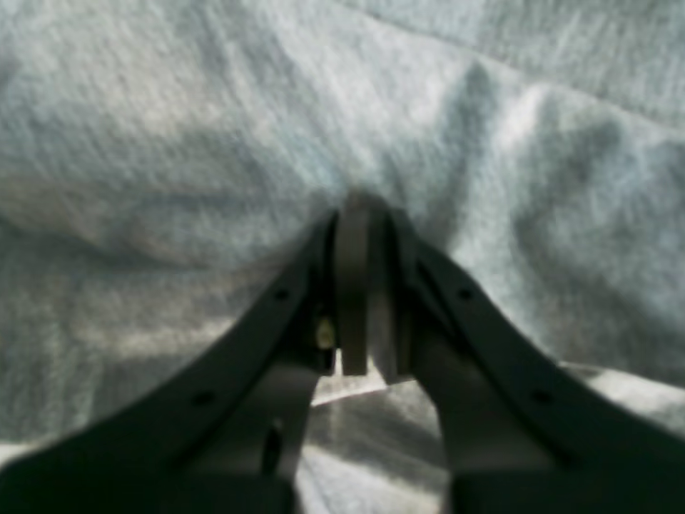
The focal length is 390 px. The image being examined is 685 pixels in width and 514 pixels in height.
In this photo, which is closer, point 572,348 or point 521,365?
point 521,365

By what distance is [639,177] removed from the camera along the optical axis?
10.1cm

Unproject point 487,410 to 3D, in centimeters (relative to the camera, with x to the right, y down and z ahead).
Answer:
(2.4, 2.5, 6.3)

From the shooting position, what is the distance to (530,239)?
11.1 cm

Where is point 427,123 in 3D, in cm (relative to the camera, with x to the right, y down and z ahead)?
(2.4, -3.8, 11.0)

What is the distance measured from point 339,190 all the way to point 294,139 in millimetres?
19

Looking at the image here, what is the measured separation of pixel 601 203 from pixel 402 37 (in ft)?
0.237

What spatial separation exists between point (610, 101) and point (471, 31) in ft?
0.140

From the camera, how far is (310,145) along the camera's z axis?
0.114 m

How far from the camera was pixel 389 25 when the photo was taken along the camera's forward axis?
0.353 ft

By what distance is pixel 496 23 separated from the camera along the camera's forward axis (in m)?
0.104

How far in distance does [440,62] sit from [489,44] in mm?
15

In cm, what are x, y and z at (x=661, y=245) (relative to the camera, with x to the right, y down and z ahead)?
(8.9, -0.3, 10.1)

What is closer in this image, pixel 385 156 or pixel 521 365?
pixel 521 365

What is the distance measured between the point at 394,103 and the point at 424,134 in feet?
0.040

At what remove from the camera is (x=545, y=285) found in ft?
0.370

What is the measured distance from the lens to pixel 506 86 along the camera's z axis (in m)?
0.105

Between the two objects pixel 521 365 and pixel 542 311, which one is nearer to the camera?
pixel 521 365

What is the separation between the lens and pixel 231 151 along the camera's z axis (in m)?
0.116

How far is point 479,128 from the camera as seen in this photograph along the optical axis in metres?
0.107
